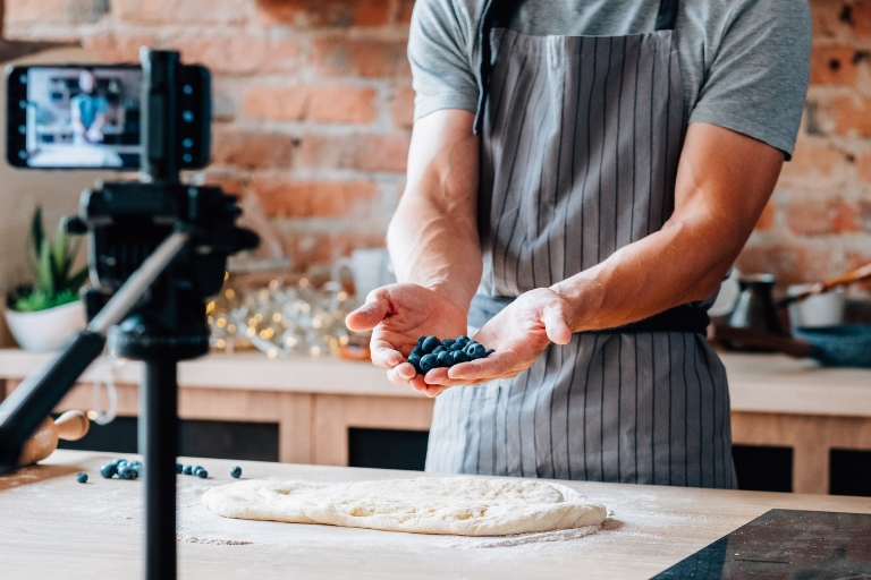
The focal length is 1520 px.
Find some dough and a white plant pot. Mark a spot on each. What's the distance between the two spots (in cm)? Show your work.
Dough: pixel (414, 504), depth ≈ 145.1 cm
White plant pot: pixel (47, 326), depth ≈ 240.6 cm
Offset across the image ≈ 61.2 cm
Depth offset = 240.6 − 145.1 = 95.5 cm
Total distance = √(offset across the image² + depth offset²) = √(61.2² + 95.5²) = 113.4 cm
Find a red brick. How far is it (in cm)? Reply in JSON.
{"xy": [311, 103], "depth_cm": 265.0}
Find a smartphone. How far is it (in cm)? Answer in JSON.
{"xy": [96, 117], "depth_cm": 114.9}
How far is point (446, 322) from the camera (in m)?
1.632
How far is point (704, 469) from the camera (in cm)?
168.4
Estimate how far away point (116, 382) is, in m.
2.334
